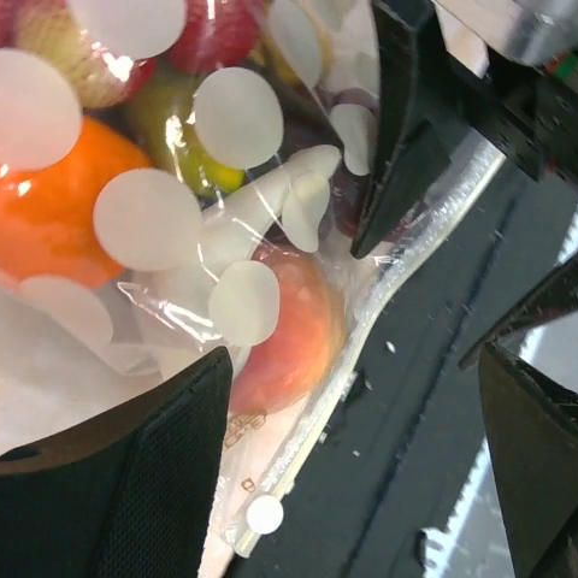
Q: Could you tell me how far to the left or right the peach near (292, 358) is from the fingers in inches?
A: Looks like 1.0 inches left.
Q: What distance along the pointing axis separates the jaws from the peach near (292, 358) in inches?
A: That'd be 0.9 inches.
